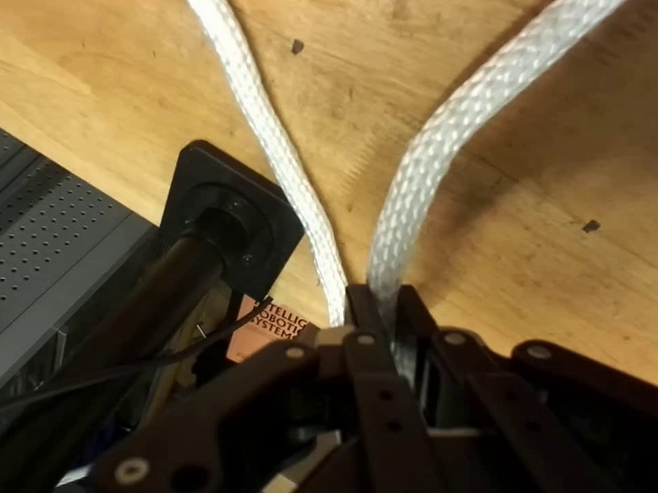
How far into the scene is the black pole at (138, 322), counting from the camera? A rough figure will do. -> 8 in from the camera.
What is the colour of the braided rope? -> The braided rope is white.
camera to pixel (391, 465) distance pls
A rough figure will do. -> Approximately 3 in.
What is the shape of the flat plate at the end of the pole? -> Square with rounded corners
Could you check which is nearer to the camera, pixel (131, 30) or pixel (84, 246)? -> It's pixel (131, 30).
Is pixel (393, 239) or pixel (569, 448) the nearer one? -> pixel (569, 448)
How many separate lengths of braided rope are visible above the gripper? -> Two lengths
